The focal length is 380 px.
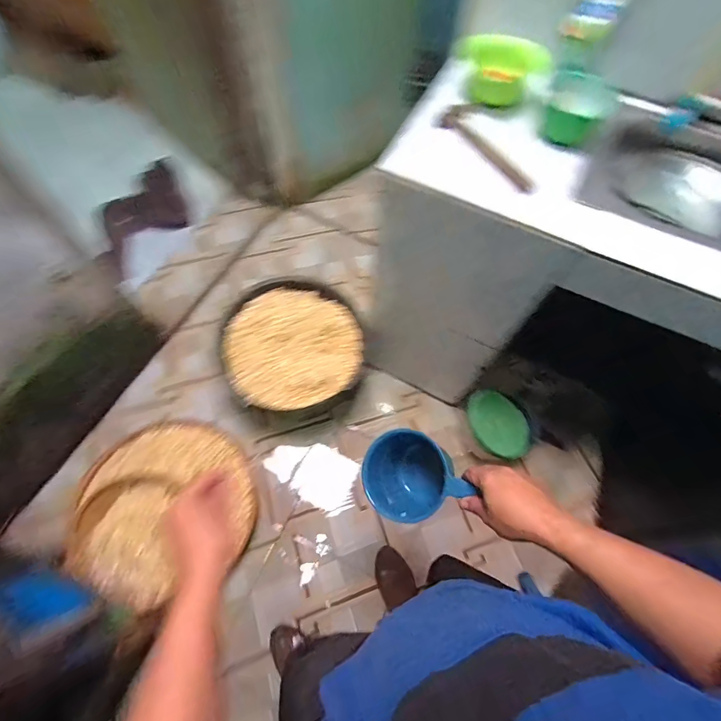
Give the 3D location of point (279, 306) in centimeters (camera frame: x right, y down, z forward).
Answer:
(-27.6, -18.2, 129.8)

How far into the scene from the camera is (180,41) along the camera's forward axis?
141.0cm

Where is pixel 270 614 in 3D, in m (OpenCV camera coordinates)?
(-0.269, 0.757, 1.145)

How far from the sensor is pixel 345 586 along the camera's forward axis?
1227mm

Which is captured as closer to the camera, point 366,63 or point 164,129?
point 366,63

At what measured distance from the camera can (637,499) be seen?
130.6 cm

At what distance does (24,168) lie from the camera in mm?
1578

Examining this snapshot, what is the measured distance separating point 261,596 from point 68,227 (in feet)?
5.640

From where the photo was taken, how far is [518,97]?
77.3 centimetres

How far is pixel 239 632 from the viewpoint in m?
1.087

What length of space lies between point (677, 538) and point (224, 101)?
86.87 inches

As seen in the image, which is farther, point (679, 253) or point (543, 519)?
point (679, 253)

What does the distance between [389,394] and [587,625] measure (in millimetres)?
1119

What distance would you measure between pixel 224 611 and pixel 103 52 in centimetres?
211.0

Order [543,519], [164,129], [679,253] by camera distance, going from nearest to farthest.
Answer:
1. [543,519]
2. [679,253]
3. [164,129]

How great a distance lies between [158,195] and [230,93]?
530 mm

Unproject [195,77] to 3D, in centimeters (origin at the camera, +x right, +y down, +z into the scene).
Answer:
(-64.0, -109.6, 148.8)

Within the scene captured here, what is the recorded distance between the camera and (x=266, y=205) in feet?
5.740

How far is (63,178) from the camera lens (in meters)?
1.649

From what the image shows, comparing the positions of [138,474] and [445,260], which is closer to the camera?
[445,260]

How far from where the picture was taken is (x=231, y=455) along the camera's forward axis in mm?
1256

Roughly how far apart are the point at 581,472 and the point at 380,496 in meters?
1.051

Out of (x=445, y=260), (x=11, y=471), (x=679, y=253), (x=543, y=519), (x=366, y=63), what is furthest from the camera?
(x=366, y=63)
